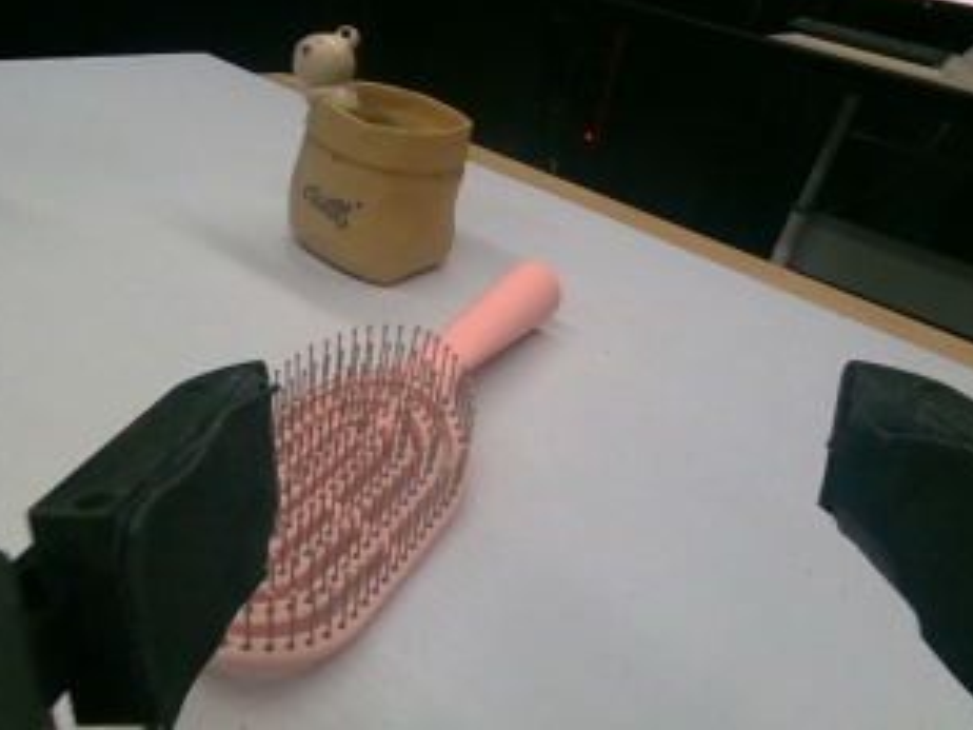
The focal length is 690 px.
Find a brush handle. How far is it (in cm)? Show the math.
Position in the image: (513, 308)
Edge pixels: (486, 290), (520, 336)
Span in pixels = sqrt((520 - 486)^2 + (336 - 290)^2) = 57 px
Actual span ≈ 2.4 cm
Depth = focal length * actual span / span in pixels = 690 * 2.4 / 57 = 29.1 cm
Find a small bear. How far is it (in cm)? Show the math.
Position in the image: (326, 48)
Edge pixels: (326, 33), (326, 99)
Span in pixels = 99 - 33 = 66 px
Actual span ≈ 2.8 cm
Depth = focal length * actual span / span in pixels = 690 * 2.8 / 66 = 29.3 cm
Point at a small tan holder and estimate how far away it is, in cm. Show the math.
Position in the image: (377, 175)
Edge pixels: (297, 167), (452, 198)
Span in pixels = sqrt((452 - 297)^2 + (198 - 167)^2) = 158 px
Actual span ≈ 7.5 cm
Depth = focal length * actual span / span in pixels = 690 * 7.5 / 158 = 32.8 cm
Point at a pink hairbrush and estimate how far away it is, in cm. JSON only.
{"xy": [371, 402], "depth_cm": 23.4}
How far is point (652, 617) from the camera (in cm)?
19.8
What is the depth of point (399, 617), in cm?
18.3
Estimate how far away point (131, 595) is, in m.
0.06
